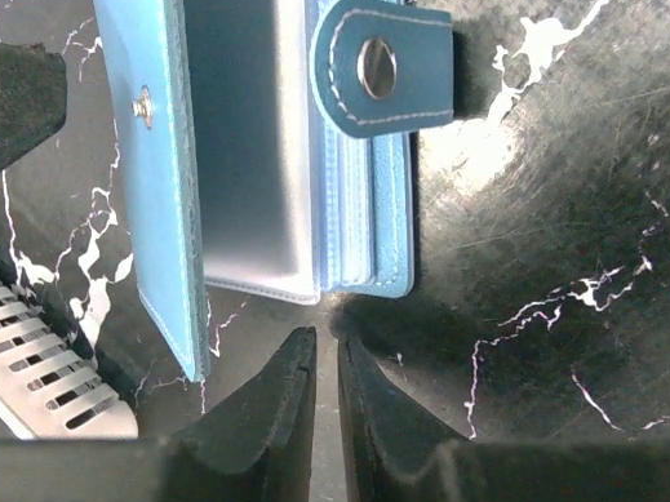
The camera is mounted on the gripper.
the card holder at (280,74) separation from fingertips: 2.7 inches
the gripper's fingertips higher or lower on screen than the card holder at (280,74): lower
